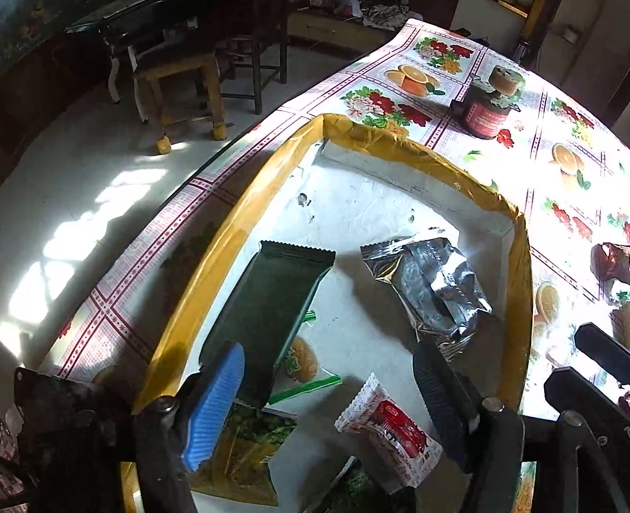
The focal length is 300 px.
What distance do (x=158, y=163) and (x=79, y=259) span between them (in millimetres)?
584

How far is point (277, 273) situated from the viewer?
17.5 cm

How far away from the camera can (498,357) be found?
6.71 inches

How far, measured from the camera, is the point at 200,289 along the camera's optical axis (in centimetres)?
14.4

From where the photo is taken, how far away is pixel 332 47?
5.877 feet

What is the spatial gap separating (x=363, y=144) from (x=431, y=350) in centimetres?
16.7

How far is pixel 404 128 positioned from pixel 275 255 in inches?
8.00

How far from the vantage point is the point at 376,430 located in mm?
133

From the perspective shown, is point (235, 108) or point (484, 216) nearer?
point (484, 216)

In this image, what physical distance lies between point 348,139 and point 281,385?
17.7 centimetres

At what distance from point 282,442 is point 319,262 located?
0.338ft

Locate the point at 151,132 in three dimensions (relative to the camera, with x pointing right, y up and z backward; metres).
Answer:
(-0.899, 0.682, -1.360)

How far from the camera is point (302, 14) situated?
1620 mm

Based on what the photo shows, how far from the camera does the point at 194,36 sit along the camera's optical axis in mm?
1123

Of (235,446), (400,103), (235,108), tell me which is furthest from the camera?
(235,108)

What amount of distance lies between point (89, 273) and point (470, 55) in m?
1.392

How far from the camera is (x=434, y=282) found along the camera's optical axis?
176mm

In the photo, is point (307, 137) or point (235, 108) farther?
point (235, 108)

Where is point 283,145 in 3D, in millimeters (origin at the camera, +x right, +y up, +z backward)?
(-21, 71, -182)

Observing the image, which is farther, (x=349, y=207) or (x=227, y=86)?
(x=227, y=86)

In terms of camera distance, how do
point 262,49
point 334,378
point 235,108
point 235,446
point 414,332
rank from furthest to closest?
point 235,108, point 262,49, point 414,332, point 334,378, point 235,446

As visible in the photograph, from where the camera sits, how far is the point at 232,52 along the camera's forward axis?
1163 millimetres

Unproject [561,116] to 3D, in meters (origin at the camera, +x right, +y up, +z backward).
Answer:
(0.381, 0.226, -0.307)
